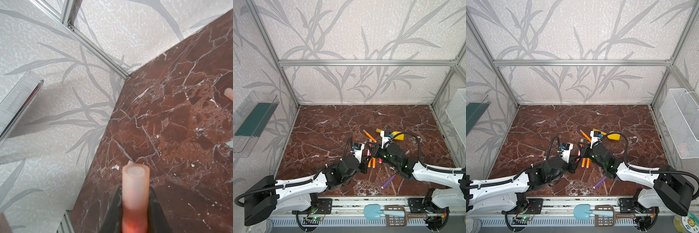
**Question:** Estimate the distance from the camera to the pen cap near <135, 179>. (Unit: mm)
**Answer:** 67 mm

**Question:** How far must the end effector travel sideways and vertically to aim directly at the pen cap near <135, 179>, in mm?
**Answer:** right: 2 mm, up: 31 mm

